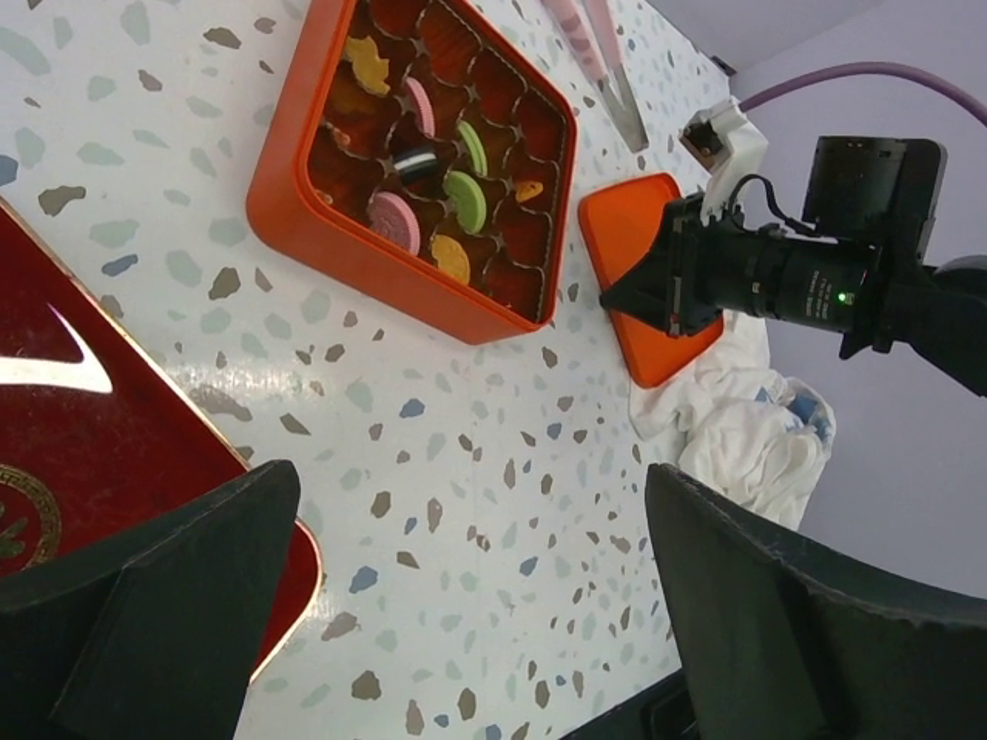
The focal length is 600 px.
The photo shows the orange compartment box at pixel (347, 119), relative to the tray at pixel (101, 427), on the right.
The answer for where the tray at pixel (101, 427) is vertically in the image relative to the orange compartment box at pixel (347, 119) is down.
